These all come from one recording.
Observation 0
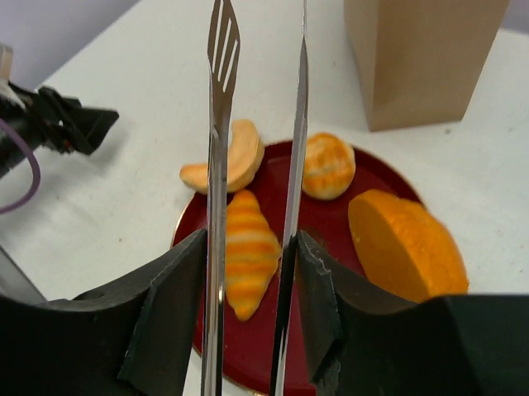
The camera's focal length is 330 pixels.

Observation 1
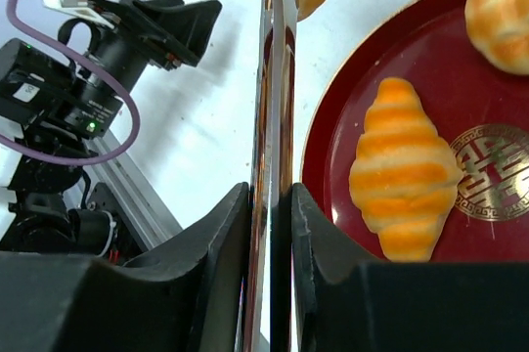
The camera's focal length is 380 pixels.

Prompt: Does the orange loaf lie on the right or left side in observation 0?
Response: Right

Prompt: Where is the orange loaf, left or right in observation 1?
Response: Right

